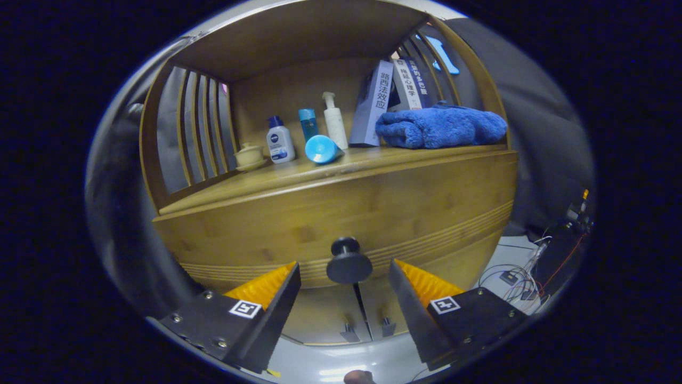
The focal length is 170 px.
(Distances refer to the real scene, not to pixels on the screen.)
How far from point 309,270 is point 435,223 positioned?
0.15 m

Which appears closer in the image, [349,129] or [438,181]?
[438,181]

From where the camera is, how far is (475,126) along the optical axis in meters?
0.15

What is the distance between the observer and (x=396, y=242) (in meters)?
0.17

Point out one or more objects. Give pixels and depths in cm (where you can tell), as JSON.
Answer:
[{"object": "tipped blue bottle", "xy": [321, 149], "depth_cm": 17.4}, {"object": "folded blue towel", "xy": [441, 127], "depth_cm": 15.5}, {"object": "small lidded cup", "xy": [249, 156], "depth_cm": 37.6}, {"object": "white lotion bottle", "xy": [279, 141], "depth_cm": 37.9}, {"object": "bamboo cabinet", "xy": [176, 133]}, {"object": "dark drawer knob", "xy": [348, 262], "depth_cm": 13.4}]

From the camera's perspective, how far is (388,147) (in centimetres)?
26.3

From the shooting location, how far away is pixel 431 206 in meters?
0.16

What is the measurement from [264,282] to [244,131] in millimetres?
512

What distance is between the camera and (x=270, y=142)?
38.4 centimetres

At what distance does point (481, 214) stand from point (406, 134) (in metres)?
0.15

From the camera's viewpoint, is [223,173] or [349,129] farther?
[349,129]

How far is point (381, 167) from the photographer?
15.5 cm

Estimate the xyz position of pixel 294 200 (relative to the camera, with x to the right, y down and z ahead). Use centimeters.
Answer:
(-4.4, 0.1, 14.9)

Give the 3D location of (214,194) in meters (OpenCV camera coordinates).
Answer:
(-0.151, -0.006, 0.161)

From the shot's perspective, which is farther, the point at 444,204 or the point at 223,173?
the point at 223,173

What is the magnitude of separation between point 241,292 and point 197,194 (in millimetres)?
216

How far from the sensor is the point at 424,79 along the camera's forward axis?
0.910ft

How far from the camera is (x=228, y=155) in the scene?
39.2 cm
